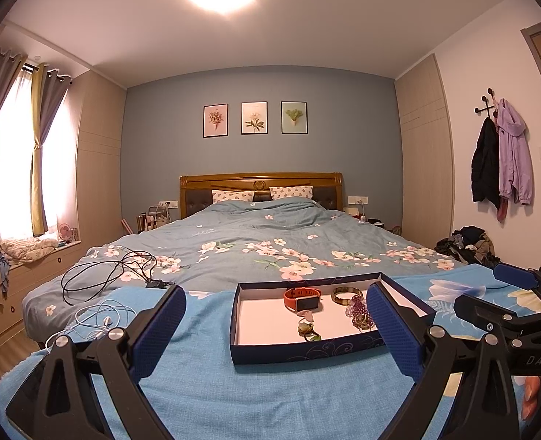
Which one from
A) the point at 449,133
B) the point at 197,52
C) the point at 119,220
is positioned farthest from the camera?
the point at 119,220

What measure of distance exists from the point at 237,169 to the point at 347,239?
1.605 m

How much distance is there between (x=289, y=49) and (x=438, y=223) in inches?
93.93

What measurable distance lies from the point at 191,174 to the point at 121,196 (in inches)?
41.98

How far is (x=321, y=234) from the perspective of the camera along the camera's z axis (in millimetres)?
1336

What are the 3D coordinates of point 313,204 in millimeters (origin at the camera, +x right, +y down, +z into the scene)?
(411, -151, 2131)

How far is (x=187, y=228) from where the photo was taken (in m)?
1.452

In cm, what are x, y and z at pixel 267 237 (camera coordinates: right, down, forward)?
(-1.3, 8.6, 111.0)

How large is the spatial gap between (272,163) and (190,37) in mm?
1661

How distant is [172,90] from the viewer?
229.7 centimetres

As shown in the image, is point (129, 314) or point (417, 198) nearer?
point (129, 314)

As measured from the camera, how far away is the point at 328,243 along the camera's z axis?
1.180m

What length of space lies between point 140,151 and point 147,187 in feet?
1.586

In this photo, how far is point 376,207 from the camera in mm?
2506

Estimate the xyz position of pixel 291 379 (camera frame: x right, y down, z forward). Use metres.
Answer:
(0.022, 0.178, 0.207)

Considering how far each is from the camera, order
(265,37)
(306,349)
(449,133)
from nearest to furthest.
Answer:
(306,349) → (449,133) → (265,37)

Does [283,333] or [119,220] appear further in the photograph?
[119,220]

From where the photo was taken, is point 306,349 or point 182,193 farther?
point 182,193

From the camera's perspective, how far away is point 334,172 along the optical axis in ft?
8.028

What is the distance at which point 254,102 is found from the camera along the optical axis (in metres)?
2.334

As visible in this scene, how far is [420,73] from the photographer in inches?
66.32

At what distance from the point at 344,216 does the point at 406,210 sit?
1.130 meters

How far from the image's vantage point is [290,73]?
2.281 m
